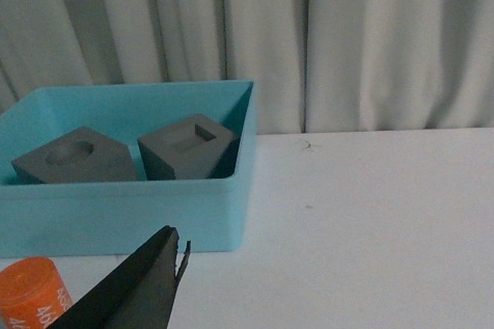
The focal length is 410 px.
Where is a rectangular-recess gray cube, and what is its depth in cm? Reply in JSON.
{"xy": [187, 149], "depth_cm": 47.2}
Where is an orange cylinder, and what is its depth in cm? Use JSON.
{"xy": [28, 293], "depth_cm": 30.6}
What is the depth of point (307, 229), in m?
0.471
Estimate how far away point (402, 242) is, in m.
0.450
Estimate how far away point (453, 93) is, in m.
0.617
